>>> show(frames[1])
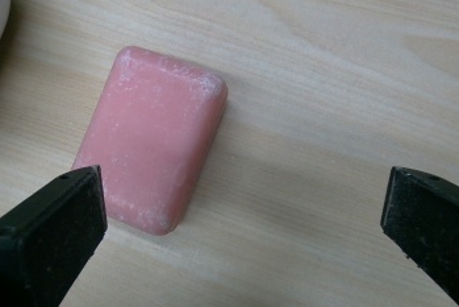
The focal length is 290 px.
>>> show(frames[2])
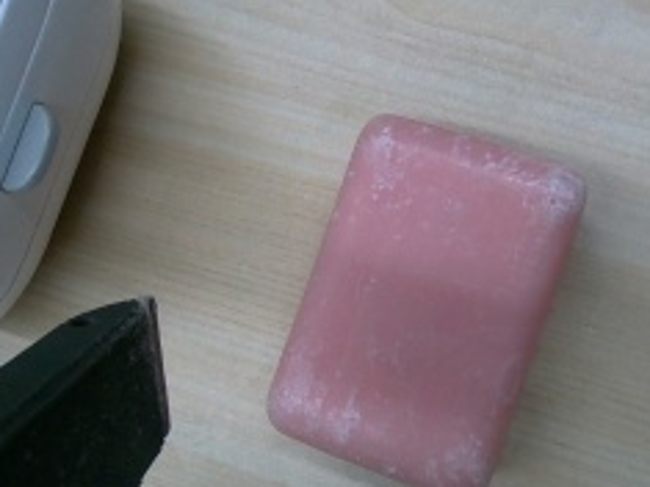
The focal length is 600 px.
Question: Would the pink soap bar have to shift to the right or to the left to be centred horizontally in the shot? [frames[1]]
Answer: Right

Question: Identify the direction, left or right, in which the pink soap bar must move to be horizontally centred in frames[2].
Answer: Left

